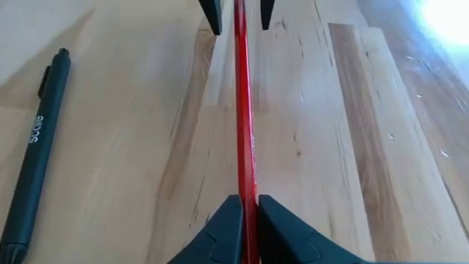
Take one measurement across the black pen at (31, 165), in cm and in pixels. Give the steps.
True size ≈ 1.0 cm
Opposite edges: (22, 163), (45, 169)
Size in the image = √((45 − 22)² + (169 − 163)²) = 24 px
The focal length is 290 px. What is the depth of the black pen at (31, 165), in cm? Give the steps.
Depth = focal length × true size ÷ size in the image = 290 × 1.0 ÷ 24 = 12.1 cm
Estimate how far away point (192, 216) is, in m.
0.13
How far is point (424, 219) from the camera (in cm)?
13.1
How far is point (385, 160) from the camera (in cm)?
15.1
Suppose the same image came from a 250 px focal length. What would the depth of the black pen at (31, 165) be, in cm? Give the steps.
Depth = focal length × true size ÷ size in the image = 250 × 1.0 ÷ 24 = 10.4 cm
